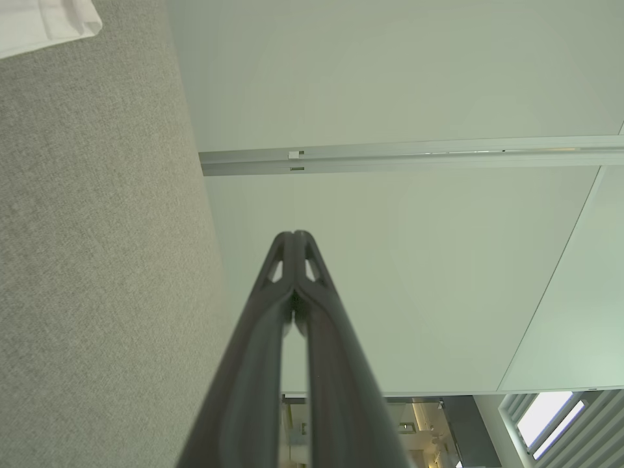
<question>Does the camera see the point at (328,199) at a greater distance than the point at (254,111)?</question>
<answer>Yes</answer>
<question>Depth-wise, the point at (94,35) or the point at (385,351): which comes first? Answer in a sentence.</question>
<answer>The point at (94,35) is in front.</answer>
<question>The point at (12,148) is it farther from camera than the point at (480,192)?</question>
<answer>No</answer>
